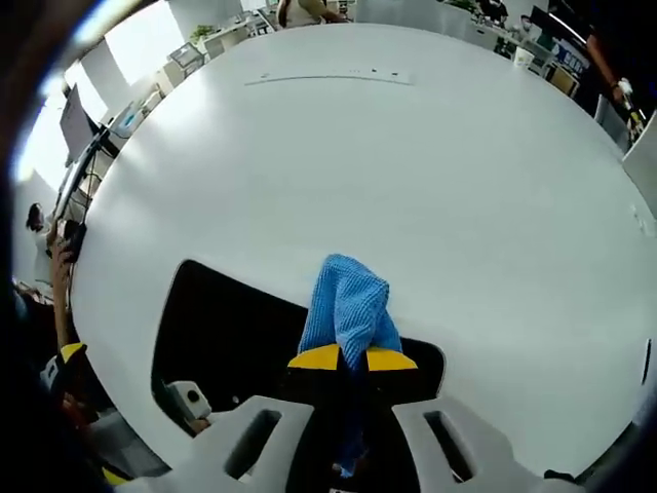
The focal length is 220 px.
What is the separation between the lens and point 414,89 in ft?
0.74

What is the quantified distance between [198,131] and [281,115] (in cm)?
13.6

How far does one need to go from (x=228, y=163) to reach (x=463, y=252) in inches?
9.32

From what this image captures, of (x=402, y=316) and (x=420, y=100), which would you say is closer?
(x=402, y=316)

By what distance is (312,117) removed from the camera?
208mm

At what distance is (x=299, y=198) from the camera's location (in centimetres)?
17.0

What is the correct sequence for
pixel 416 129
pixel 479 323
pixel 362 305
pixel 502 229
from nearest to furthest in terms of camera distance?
pixel 362 305 → pixel 479 323 → pixel 502 229 → pixel 416 129

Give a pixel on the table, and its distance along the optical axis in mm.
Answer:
(411, 154), 181 mm

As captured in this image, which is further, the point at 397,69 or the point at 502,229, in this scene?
the point at 397,69

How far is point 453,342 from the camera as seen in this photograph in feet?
0.41

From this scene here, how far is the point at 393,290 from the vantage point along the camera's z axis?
0.461 feet

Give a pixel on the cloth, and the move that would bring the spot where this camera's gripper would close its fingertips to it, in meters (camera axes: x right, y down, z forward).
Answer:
(349, 303), offset (-0.007, -0.030, -0.028)

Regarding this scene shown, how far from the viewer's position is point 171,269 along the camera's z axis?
0.16m

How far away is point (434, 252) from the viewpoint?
0.15 metres

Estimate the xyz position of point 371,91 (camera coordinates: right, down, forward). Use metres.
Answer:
(0.040, -0.205, 0.224)

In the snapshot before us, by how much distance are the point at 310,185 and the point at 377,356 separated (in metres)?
0.14

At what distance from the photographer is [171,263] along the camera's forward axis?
159 mm

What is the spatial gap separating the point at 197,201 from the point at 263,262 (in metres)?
0.11

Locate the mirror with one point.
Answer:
(231, 329)

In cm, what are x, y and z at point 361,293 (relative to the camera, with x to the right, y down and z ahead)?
(1.0, 2.1, 10.0)
